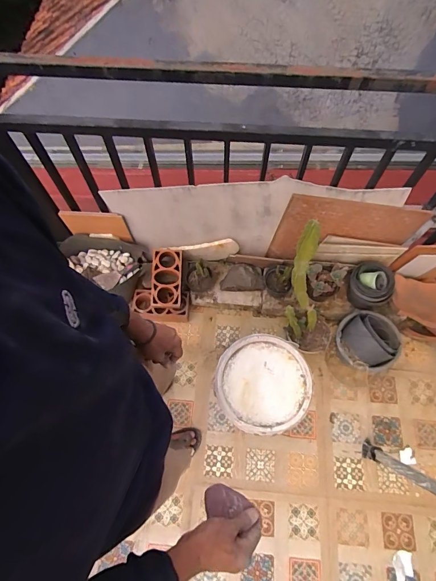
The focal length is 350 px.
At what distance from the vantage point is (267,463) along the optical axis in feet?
4.370

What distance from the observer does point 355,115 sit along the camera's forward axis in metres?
2.365

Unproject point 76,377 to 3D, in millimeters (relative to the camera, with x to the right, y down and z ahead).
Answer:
(-113, 70, 280)

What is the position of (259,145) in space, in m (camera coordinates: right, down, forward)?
(0.295, -1.041, 2.514)

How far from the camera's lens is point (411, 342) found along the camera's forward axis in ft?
4.994

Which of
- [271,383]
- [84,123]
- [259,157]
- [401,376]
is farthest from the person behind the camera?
[259,157]

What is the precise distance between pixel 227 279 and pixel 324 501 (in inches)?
36.40

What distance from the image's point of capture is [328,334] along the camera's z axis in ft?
4.695

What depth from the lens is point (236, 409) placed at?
108.1cm

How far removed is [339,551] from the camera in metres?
1.216

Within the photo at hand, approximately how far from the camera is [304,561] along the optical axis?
3.973ft

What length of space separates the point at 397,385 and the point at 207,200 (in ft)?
3.533

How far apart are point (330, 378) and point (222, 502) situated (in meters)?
0.979

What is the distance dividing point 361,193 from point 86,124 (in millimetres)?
866

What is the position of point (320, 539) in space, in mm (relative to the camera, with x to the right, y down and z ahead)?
(361, 877, 1235)

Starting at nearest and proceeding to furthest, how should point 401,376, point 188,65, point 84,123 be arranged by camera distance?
1. point 188,65
2. point 84,123
3. point 401,376

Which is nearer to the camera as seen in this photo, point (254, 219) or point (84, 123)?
point (84, 123)

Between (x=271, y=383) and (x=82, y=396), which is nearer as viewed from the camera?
(x=82, y=396)

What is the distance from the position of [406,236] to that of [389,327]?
1.156 ft

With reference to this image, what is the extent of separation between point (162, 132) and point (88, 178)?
1.174ft

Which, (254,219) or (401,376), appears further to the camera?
(401,376)

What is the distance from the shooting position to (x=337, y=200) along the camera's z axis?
1172mm

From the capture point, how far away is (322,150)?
255.0cm
